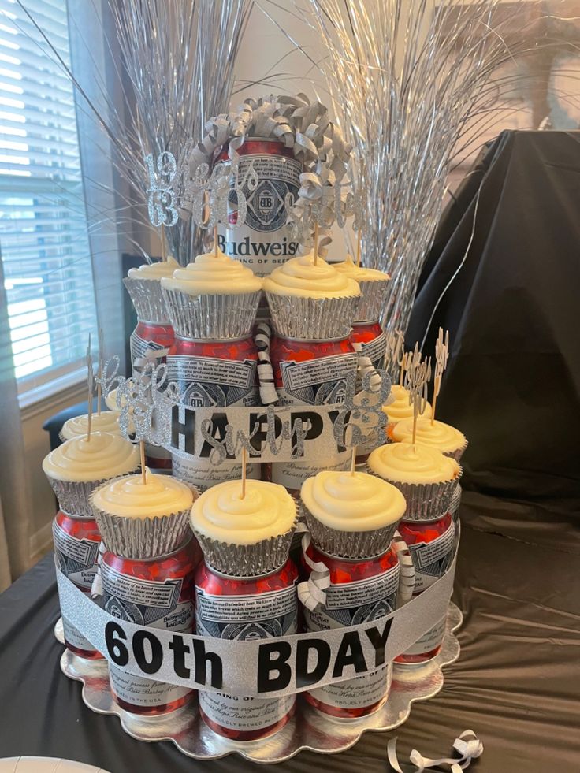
What's the actual width across the red and silver beer can at (243, 623)?
Answer: 6.4 cm
How far should the jaws open to grab the cupcake with white frosting at (143, 514)?
Answer: 6.2 cm
